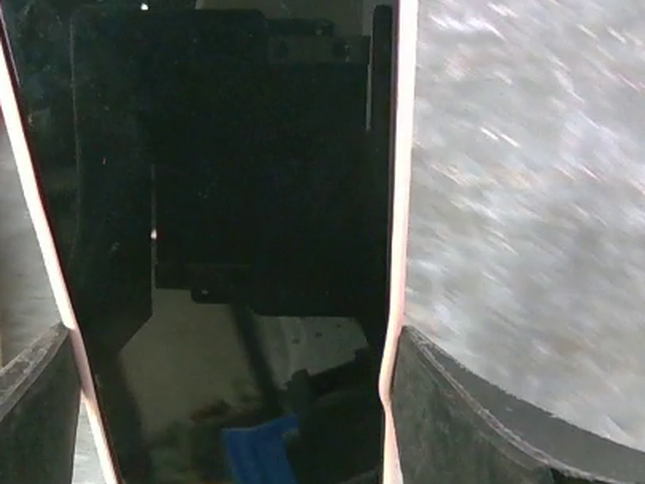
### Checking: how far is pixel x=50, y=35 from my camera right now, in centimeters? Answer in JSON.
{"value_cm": 10.4}

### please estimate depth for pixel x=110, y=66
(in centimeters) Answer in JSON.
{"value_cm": 10.7}

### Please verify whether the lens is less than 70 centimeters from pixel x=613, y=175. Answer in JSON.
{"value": true}

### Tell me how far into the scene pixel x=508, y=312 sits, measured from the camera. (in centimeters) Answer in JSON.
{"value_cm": 29.5}

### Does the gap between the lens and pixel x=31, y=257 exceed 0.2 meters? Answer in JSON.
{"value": true}

